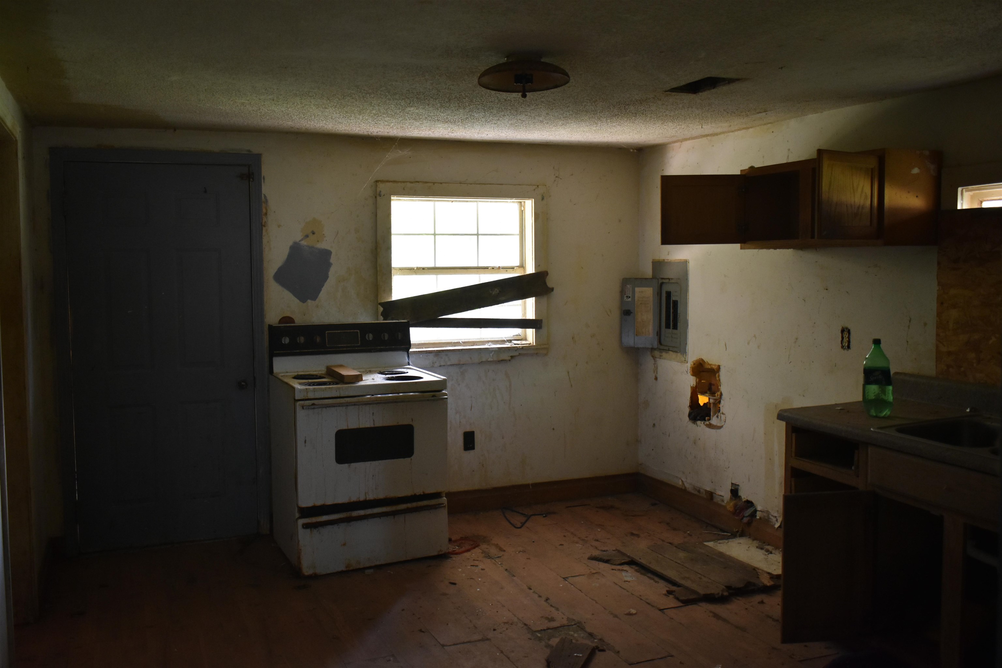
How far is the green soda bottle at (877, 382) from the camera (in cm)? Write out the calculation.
Endpoints: (878, 338), (877, 417)
Physical size: about 31.3 cm
Size in pixels = sqrt((878 - 877)^2 + (417 - 338)^2) = 79 px
Focal length: about 780 px
Distance from the camera = focal length * physical size / size in pixels = 780 * 31.3 / 79 = 309.0 cm
